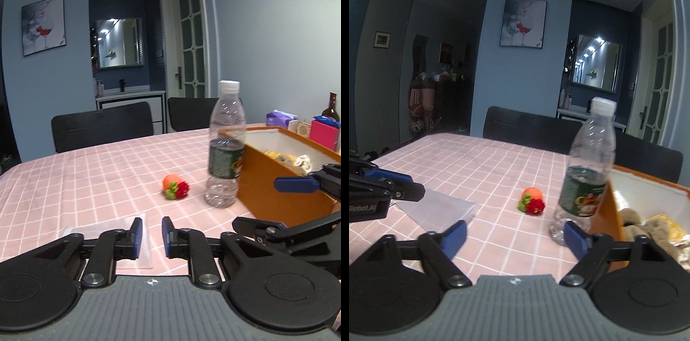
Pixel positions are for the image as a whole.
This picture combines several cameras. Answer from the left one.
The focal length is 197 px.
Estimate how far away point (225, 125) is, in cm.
28.8
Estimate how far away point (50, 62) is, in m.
1.48
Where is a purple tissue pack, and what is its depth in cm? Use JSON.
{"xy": [279, 118], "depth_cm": 78.3}
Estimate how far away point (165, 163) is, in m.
0.54
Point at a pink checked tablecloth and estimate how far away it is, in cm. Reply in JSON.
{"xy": [88, 178], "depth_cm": 48.7}
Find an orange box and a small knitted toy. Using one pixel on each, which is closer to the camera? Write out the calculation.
Orange box: pixel (264, 192), depth ≈ 28.7 cm
Small knitted toy: pixel (175, 187), depth ≈ 37.5 cm
Comparison: 28.7 < 37.5
Closer: orange box
